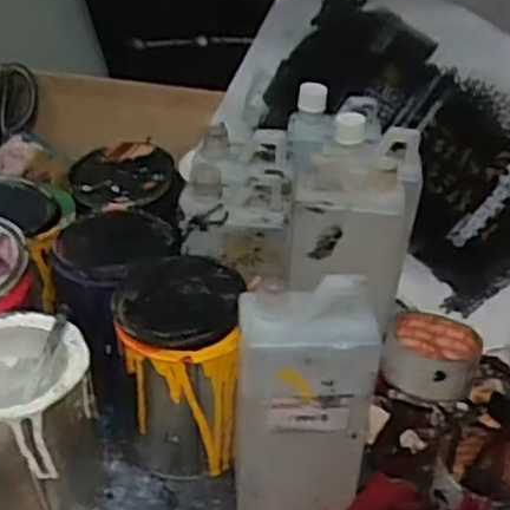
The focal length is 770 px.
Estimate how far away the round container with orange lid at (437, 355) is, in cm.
71.0
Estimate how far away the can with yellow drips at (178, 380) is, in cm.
64.4
